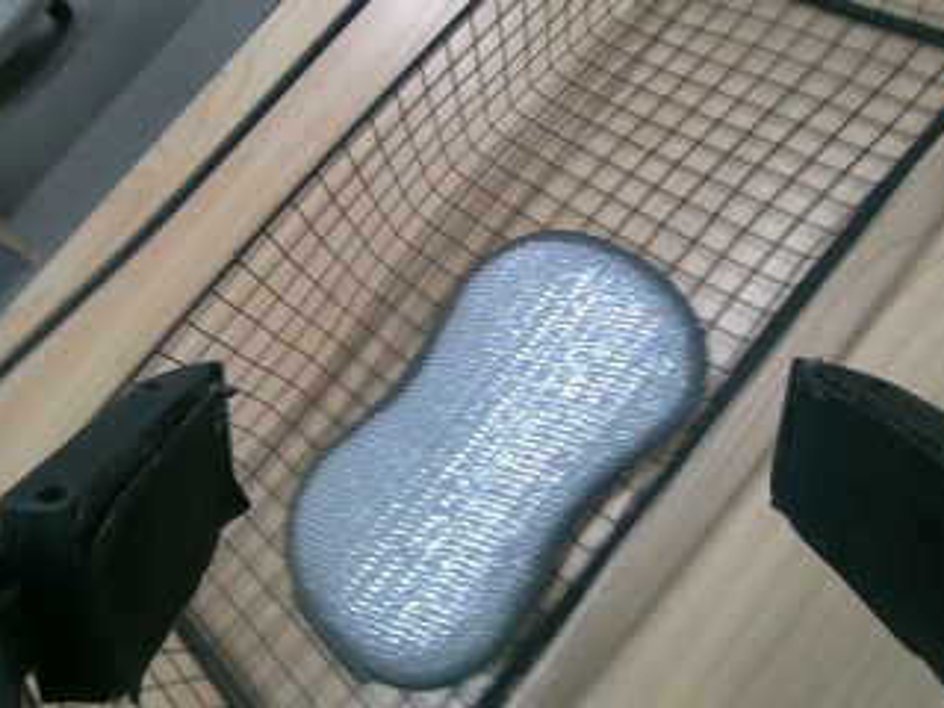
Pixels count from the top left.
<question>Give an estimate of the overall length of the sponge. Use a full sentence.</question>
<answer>Measured end to end, the sponge is approximately 0.174 meters.</answer>
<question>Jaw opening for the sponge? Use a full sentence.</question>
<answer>A gripper closing on the sponge needs an opening of about 0.081 meters.</answer>
